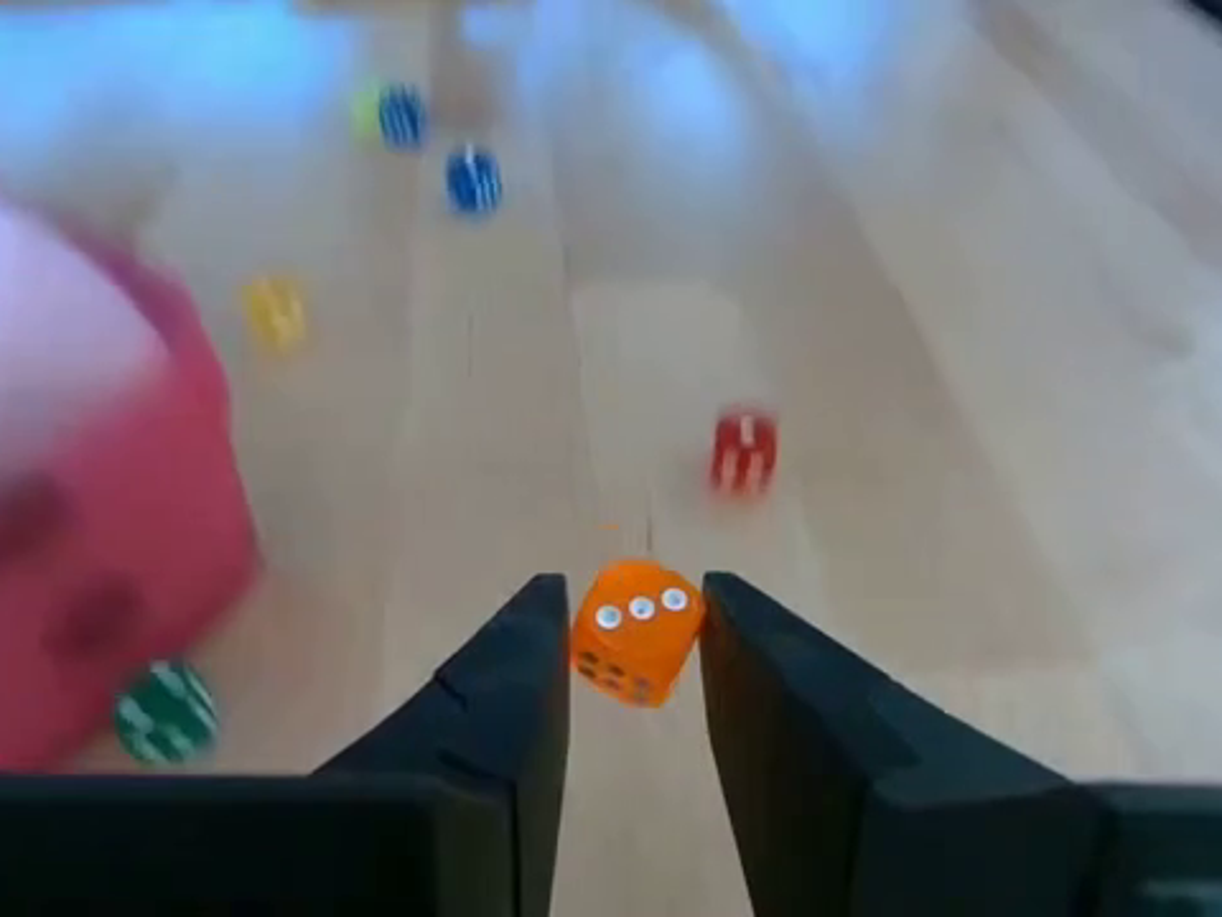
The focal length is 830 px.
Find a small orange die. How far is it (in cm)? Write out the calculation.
Location: (635, 630)
Edges: (603, 693), (666, 568)
Size in pixels = √((666 − 603)² + (693 − 568)²) = 140 px
True size ≈ 1.7 cm
Depth = focal length × true size / size in pixels = 830 × 1.7 / 140 = 10.1 cm
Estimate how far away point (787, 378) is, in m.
0.26
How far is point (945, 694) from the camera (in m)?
0.18
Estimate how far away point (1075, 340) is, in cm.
26.0
